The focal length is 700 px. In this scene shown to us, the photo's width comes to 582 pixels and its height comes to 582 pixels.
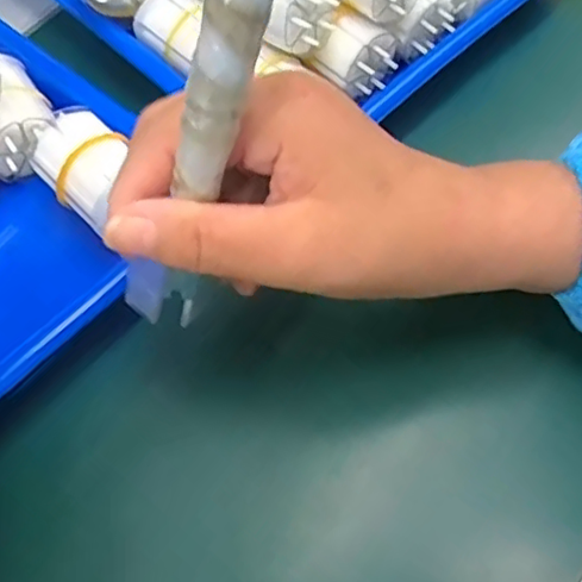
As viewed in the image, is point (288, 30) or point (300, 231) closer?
point (300, 231)

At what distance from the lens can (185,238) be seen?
0.211 m

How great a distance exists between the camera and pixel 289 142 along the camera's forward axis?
0.686 feet

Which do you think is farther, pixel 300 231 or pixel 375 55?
pixel 375 55

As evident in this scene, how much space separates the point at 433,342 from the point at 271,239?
0.137m

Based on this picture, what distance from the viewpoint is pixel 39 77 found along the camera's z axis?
0.364 metres

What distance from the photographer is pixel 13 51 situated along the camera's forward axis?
0.369 meters

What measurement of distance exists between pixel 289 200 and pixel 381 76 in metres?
0.172

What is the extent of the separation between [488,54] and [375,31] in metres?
0.260

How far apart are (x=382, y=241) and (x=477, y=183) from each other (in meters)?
0.048

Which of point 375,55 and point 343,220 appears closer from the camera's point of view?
point 343,220

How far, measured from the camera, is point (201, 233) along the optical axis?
0.210 metres

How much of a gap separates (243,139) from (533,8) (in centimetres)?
38.1

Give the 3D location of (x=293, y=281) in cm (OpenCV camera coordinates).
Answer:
(0.1, -0.3, 21.8)

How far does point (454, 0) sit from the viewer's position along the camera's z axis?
0.375 m

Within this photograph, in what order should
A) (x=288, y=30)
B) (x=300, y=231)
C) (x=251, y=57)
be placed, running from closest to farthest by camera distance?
1. (x=251, y=57)
2. (x=300, y=231)
3. (x=288, y=30)

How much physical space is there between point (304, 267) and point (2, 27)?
265 mm

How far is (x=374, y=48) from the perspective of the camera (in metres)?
0.343

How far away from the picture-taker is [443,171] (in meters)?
0.233

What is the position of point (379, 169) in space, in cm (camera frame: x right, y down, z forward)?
(2.8, -3.8, 21.5)

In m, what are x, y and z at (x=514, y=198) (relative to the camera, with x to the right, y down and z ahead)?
(0.079, -0.033, 0.239)

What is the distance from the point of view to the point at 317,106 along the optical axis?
211 mm

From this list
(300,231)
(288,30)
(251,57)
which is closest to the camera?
(251,57)
